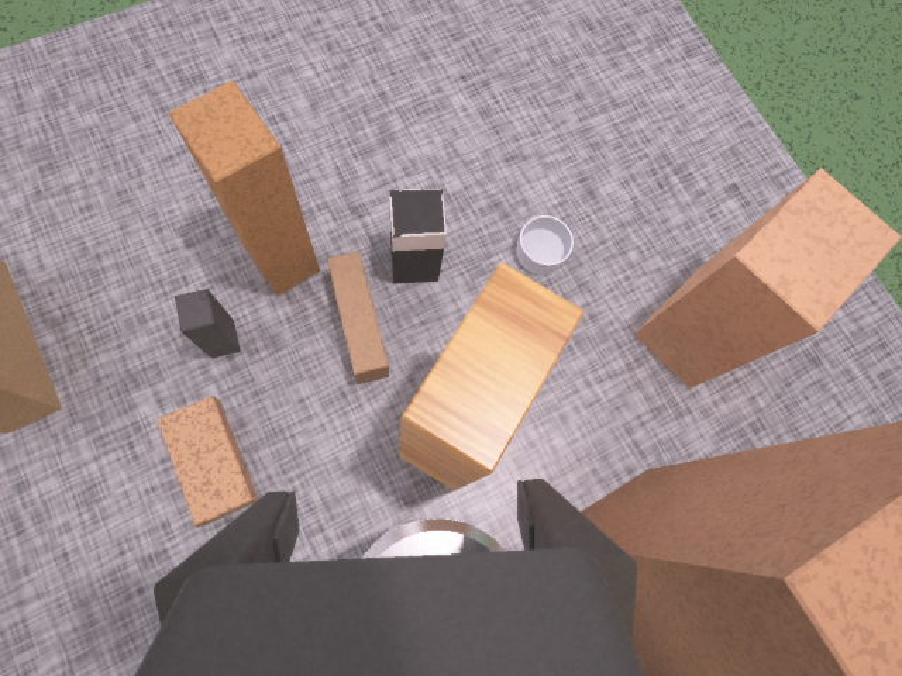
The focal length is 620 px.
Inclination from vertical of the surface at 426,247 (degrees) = 0°
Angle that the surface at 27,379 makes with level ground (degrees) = 90°
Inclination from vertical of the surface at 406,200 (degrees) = 90°
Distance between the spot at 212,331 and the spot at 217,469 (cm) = 7.0 centimetres
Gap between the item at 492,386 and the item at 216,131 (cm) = 9.8 centimetres
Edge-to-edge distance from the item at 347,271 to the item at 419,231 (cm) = 1.6 centimetres
